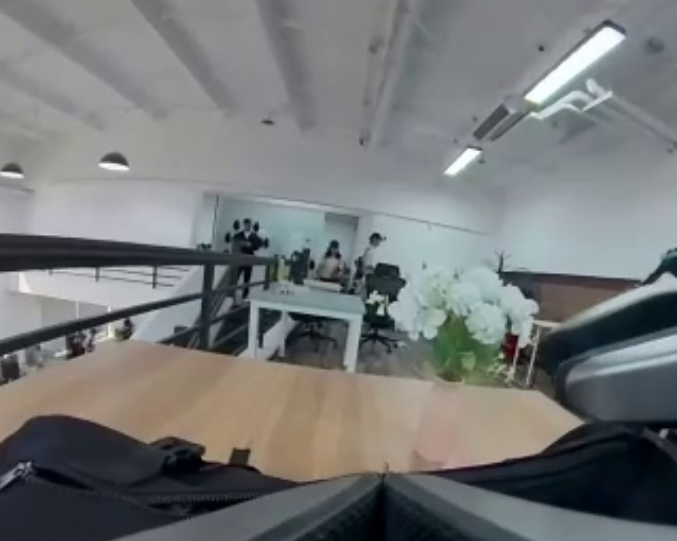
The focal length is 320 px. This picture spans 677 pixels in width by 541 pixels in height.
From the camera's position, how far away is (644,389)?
0.084 m

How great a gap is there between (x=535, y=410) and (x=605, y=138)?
3.947 meters

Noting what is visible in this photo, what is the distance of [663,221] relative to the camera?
220.9cm

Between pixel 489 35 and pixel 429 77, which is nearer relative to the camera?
pixel 489 35

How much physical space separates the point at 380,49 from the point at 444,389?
3702 mm

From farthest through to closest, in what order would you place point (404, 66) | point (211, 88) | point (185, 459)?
1. point (211, 88)
2. point (404, 66)
3. point (185, 459)

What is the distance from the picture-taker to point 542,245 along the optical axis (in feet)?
13.258

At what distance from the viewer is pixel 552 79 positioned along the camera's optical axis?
2.138 meters

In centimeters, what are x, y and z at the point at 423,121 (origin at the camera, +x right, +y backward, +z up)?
(121.1, -453.3, 224.0)

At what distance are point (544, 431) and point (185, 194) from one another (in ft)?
20.128

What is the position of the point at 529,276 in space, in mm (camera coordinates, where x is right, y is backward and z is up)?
(2777, -4205, -29)

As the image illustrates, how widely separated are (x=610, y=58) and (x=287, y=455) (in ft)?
11.044

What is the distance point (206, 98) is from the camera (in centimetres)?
494.1

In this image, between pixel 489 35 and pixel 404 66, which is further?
pixel 404 66

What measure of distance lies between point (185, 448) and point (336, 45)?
13.532 feet

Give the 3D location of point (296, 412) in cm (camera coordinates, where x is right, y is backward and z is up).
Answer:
(-7.9, -53.1, -25.0)

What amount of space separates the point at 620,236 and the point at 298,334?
3930 mm

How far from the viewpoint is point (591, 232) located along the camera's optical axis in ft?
10.412

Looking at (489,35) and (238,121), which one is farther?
(238,121)

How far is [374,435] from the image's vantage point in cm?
47.2

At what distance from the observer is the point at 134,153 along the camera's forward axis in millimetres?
5332

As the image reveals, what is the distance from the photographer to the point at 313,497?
3.00 inches

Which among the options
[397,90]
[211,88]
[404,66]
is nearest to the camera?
[404,66]
